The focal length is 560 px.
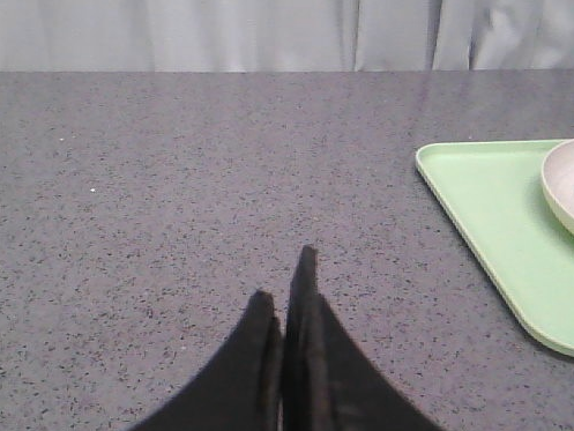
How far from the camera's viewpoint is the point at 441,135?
60.1 centimetres

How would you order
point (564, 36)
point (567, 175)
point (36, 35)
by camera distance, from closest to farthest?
1. point (567, 175)
2. point (36, 35)
3. point (564, 36)

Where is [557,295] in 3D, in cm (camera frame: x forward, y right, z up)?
(39.0, 18.6, -5.5)

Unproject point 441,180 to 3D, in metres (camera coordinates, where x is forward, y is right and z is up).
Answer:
(0.512, 0.140, 0.031)

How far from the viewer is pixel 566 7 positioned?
2.453ft

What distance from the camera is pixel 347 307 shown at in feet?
1.23

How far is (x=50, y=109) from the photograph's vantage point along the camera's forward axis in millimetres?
609

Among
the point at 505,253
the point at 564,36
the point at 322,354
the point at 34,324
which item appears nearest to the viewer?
the point at 322,354

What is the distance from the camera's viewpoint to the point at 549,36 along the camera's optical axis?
0.77 meters

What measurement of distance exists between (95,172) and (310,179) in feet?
0.63

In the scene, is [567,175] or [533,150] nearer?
[567,175]

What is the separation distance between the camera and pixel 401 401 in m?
0.08

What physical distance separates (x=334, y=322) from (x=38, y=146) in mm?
510

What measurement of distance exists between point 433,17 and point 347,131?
9.62 inches

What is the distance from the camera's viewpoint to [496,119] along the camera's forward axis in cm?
64.2

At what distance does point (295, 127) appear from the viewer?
601 millimetres

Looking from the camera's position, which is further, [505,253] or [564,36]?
[564,36]

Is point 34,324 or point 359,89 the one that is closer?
point 34,324

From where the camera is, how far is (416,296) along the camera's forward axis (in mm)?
387

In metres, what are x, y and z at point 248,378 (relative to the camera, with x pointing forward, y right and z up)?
(0.081, -0.005, -0.023)

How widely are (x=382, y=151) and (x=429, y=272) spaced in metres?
0.18

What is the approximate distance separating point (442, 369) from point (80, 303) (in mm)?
230

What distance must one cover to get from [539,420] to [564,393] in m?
0.03
